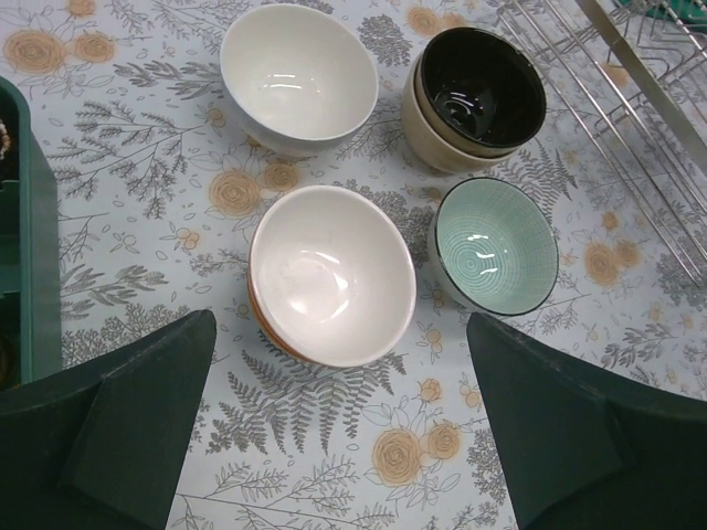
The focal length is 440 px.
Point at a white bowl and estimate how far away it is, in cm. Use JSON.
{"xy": [331, 274], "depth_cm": 32.0}
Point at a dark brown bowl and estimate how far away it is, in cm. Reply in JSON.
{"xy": [482, 86], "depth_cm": 38.2}
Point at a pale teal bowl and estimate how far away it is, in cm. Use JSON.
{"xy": [493, 247], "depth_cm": 37.2}
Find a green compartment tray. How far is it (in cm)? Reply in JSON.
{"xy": [28, 276], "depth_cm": 20.8}
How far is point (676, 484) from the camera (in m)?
0.058
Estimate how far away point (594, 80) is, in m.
0.515
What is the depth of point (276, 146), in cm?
31.4
